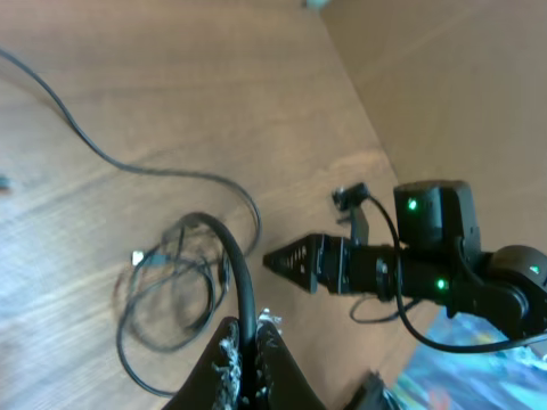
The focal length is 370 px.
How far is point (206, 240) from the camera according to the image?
0.521 meters

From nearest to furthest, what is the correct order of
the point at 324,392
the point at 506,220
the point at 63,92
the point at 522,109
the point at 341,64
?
1. the point at 63,92
2. the point at 324,392
3. the point at 522,109
4. the point at 506,220
5. the point at 341,64

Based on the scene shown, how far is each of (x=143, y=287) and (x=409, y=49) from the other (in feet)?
2.469

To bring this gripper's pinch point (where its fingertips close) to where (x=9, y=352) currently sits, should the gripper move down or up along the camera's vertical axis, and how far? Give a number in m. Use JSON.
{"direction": "down", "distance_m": 0.107}

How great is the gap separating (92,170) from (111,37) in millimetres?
209

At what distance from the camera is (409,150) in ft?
2.988

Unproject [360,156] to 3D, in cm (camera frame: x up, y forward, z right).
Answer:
(11.2, 86.9, 20.0)

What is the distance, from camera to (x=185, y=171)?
1.740ft

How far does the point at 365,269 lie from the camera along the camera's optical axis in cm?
41.3

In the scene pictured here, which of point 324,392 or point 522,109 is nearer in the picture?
point 324,392

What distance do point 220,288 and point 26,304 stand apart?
235 millimetres

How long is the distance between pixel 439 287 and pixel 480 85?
579 mm

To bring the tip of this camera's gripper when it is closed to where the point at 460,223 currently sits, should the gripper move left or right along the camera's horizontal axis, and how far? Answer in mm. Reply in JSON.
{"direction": "right", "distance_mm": 181}

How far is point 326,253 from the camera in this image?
1.371ft

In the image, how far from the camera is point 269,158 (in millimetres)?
659

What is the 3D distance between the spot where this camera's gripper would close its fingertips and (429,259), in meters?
0.333

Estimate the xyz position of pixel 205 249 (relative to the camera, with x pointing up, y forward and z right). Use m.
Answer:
(-0.063, 0.516, -0.096)

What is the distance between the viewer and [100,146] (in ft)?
1.496

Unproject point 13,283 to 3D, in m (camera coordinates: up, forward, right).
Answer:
(-0.078, 0.353, -0.260)

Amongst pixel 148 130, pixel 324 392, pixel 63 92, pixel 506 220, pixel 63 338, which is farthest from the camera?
pixel 506 220

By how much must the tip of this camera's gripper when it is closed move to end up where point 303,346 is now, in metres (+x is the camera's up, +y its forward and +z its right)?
(-0.189, 0.490, 0.053)

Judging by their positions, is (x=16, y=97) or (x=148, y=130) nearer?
(x=16, y=97)

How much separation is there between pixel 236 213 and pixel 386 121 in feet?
1.741

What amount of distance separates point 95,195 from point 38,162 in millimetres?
70

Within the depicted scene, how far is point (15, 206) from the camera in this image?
374 mm

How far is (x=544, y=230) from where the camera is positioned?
0.791m

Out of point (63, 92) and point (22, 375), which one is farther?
point (63, 92)
